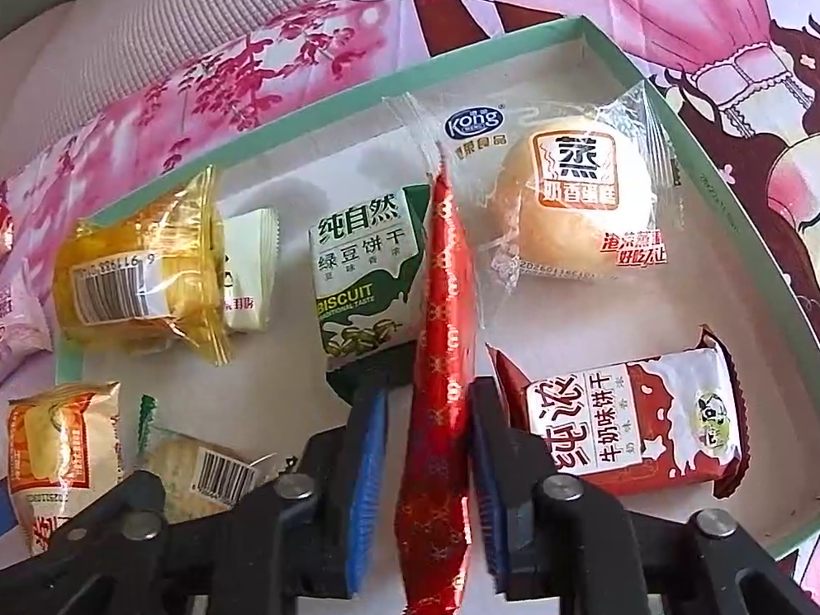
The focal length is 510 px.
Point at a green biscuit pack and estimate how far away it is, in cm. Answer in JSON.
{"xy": [366, 286], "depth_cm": 17.4}
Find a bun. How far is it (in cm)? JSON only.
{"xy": [578, 203], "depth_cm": 15.0}
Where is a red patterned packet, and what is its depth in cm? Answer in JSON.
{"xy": [435, 399], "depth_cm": 10.7}
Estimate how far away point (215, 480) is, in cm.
15.9
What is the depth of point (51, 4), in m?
0.70
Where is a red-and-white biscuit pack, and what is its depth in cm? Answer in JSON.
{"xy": [626, 432], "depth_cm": 13.2}
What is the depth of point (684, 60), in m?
0.22
